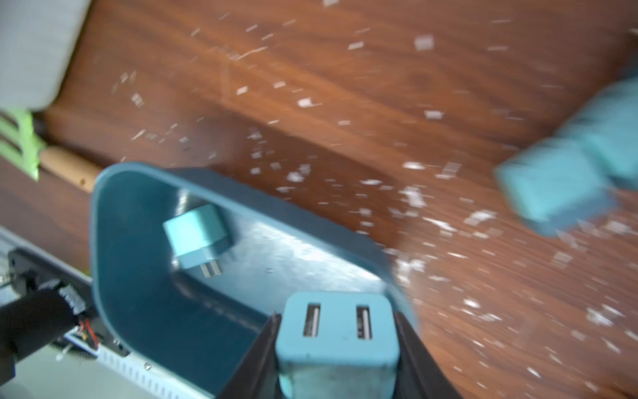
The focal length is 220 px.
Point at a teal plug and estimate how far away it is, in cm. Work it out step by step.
Location: (336, 338)
Edges: (275, 345), (399, 345)
Apparent size = 399 - 275 = 124 px
True size ~ 3.8 cm
Depth = focal length * true size / apparent size = 220 * 3.8 / 124 = 6.7 cm
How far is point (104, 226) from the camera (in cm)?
17.7
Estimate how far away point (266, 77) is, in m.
0.177
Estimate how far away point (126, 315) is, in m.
0.210
